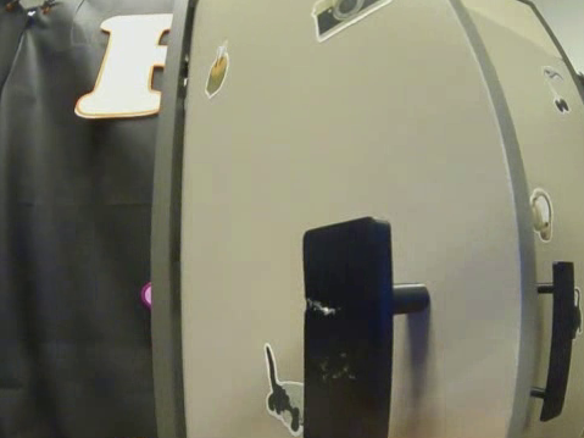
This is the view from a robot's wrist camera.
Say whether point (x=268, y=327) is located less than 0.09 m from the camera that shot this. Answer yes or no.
no
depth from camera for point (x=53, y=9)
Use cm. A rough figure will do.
69 cm
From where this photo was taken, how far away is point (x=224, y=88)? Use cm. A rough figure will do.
26 cm
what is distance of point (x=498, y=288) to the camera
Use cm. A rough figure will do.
10 cm
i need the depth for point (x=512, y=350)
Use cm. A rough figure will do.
9 cm
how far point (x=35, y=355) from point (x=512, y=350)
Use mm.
713 mm
